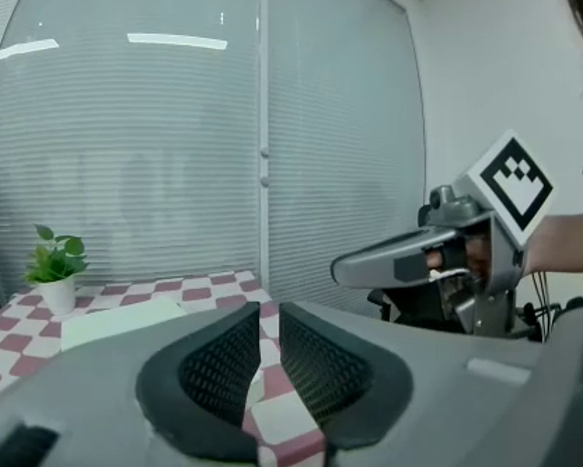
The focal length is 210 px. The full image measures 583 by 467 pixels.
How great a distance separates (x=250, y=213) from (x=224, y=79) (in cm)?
51.7

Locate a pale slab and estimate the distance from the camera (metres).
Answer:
[121, 323], 0.356 metres

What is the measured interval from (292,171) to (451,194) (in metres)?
0.699

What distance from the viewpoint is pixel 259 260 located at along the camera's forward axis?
813mm

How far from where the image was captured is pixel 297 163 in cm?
82.7

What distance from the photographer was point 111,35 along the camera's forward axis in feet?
1.261

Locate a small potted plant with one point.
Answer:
(56, 267)

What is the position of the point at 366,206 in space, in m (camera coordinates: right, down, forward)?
(0.386, -0.130, 1.056)

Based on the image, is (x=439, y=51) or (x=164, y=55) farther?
(x=439, y=51)

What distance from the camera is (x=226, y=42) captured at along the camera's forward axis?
1.913ft

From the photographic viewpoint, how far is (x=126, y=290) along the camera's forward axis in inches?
21.53

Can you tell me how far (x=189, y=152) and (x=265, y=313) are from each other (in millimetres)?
559

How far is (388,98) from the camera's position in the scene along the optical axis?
1.018 metres

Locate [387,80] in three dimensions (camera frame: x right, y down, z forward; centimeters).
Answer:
(58.5, -87.1, 99.5)

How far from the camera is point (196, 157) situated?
2.113 feet

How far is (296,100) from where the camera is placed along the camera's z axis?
0.768m

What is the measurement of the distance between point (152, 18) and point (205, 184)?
26.67 inches

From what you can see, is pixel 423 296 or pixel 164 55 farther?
pixel 164 55

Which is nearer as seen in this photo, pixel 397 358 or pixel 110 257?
pixel 397 358
